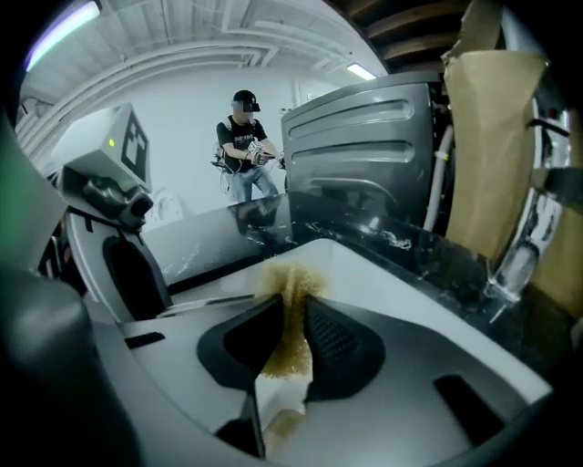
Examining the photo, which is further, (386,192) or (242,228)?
(386,192)

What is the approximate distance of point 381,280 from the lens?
13.9cm

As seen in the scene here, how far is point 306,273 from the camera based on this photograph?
10.7cm

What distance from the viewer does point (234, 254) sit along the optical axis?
0.504 feet

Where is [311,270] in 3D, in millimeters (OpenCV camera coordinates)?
(14, 32, 109)

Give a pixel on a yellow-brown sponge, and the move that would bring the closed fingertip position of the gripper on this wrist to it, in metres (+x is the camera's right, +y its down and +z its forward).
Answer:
(290, 283), offset (0.004, -0.012, -0.001)

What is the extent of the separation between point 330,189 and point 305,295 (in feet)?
1.301

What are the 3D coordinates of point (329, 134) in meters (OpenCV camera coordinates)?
(0.104, -0.283, 0.349)

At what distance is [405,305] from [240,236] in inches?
8.86

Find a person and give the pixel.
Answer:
(241, 147)

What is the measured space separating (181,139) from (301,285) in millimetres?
2226

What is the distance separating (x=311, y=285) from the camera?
106 millimetres

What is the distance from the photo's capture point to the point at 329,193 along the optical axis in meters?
0.443

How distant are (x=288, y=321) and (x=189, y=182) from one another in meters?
2.073

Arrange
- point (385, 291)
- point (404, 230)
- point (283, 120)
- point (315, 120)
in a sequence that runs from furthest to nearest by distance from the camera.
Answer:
point (283, 120) → point (315, 120) → point (404, 230) → point (385, 291)

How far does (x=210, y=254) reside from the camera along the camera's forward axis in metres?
0.159

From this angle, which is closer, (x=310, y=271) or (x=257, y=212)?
(x=310, y=271)

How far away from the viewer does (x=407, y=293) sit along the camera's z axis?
11.1 centimetres

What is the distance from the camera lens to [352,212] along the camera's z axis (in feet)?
0.787
